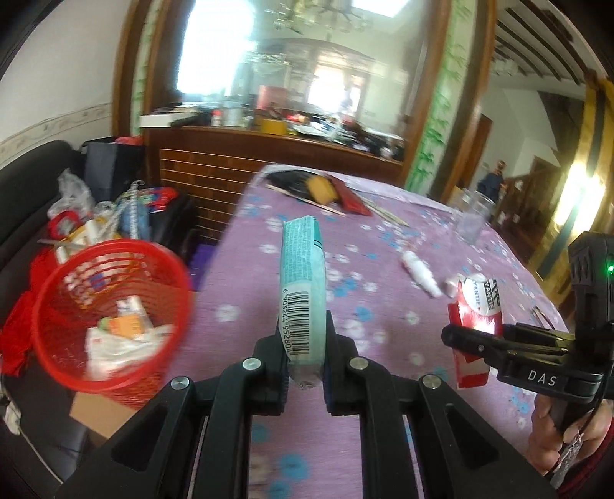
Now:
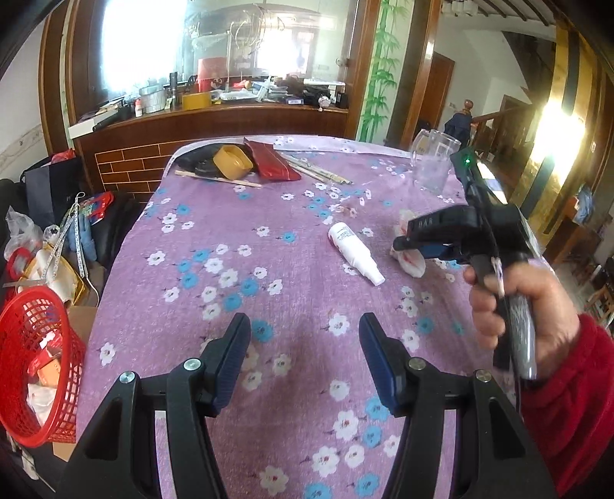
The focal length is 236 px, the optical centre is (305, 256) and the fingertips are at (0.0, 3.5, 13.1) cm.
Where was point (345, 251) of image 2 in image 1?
[415, 272]
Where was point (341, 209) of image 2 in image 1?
[406, 243]
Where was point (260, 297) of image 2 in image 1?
[359, 292]
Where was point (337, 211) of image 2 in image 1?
[404, 244]
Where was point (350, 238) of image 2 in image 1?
[419, 263]
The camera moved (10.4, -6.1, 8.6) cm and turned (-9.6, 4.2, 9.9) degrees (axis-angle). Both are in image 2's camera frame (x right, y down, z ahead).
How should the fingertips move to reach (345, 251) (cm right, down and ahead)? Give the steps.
In image 1: (415, 272)
Lens distortion: too large to triangulate
Estimated depth ≈ 29.4 cm
Right of the camera = (x - centre x) · depth / focal length = (345 - 305) · 29.4 / 236 = 5.0 cm
Down from the camera = (y - centre y) · depth / focal length = (251 - 256) · 29.4 / 236 = -0.6 cm
From the fingertips = (right, down, depth) - fingertips = (5.0, -0.6, 29.4) - (0.0, 3.5, 13.1) = (5.0, -4.1, 16.3) cm
Would closing now pinch that exact spot? no
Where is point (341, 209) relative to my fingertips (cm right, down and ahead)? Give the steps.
In image 1: (406, 243)
Lens distortion: too large to triangulate
Estimated depth ≈ 36.7 cm
Right of the camera ≈ 5.7 cm
Down from the camera ≈ -7.5 cm
From the fingertips = (right, down, depth) - fingertips = (5.7, -7.5, 36.7) - (0.0, 3.5, 13.1) = (5.7, -11.0, 23.6) cm
Would closing now pinch that exact spot? no
